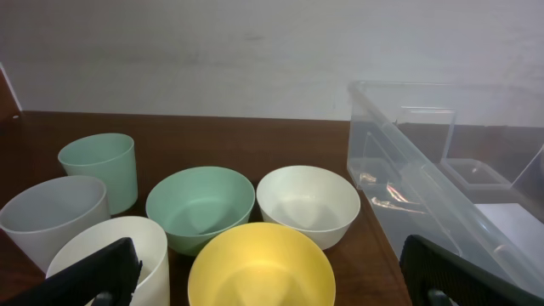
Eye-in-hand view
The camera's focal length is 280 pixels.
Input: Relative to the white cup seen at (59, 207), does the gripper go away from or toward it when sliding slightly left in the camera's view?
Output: Toward.
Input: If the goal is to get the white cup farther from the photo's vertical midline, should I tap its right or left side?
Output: Right.
